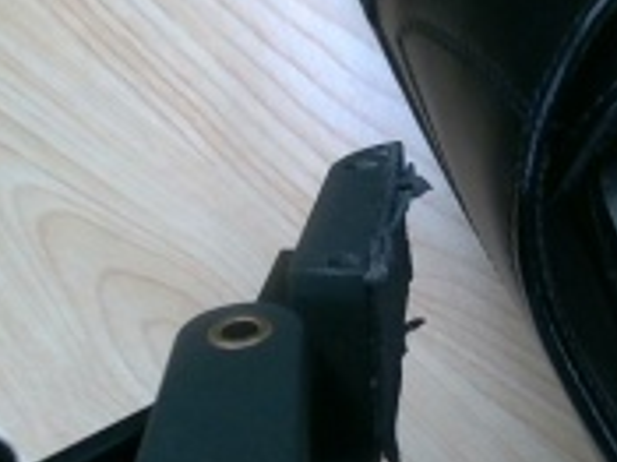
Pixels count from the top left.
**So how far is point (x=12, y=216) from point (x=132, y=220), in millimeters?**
Approximately 41 mm.

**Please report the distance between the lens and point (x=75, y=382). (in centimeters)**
The depth is 22.8 cm.

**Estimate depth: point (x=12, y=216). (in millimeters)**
Close to 253 mm.

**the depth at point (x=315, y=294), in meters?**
It's 0.075 m away.

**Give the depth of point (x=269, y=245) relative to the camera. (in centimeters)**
21.8 cm from the camera.

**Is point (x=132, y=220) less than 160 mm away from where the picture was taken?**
no

